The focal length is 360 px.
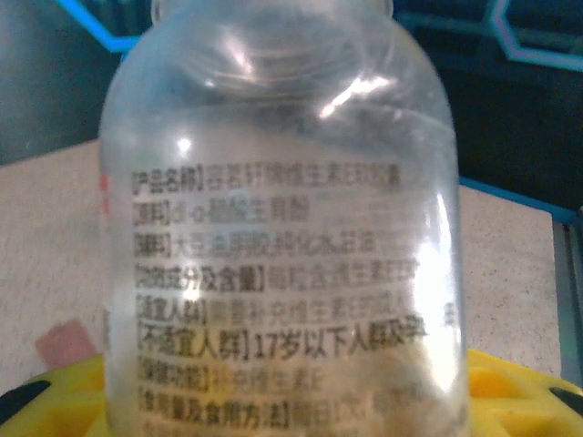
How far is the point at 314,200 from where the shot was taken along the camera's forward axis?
0.052 metres

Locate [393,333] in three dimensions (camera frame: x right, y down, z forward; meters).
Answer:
(0.015, 0.017, 0.053)

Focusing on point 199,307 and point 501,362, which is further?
point 501,362

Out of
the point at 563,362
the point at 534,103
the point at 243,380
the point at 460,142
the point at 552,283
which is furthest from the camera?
the point at 460,142

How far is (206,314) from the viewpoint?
0.050 meters

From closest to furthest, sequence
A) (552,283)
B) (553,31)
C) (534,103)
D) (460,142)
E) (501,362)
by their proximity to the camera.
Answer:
(501,362) < (552,283) < (553,31) < (534,103) < (460,142)

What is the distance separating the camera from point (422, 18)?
590mm

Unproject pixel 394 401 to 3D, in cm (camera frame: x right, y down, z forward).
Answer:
(1.5, 2.7, 5.1)

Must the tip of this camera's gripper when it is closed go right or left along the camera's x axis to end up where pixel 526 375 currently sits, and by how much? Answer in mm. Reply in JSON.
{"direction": "right", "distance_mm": 43}

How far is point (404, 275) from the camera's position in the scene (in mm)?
54

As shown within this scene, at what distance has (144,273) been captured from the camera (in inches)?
2.07

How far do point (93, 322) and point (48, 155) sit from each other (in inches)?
14.72

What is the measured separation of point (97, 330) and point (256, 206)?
304 mm

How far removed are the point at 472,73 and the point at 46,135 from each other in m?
0.690

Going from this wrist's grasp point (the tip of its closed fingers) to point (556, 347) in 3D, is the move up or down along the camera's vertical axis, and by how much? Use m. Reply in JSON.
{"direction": "down", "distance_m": 0.086}

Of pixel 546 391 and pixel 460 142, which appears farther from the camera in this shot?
pixel 460 142

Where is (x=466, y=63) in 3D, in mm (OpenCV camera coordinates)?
(291, -257, 583)

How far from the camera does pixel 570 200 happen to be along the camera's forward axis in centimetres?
58.5

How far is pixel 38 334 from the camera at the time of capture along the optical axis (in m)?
0.284

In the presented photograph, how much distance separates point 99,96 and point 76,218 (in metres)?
0.277

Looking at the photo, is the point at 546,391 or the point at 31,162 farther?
the point at 31,162

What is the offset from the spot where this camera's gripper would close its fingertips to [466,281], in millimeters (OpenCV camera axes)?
(194, 37, 300)

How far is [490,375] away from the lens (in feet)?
0.223

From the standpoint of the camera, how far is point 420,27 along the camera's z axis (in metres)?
0.597

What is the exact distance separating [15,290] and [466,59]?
684 mm

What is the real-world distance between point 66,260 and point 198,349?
377mm

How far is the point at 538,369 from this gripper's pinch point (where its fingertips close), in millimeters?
314
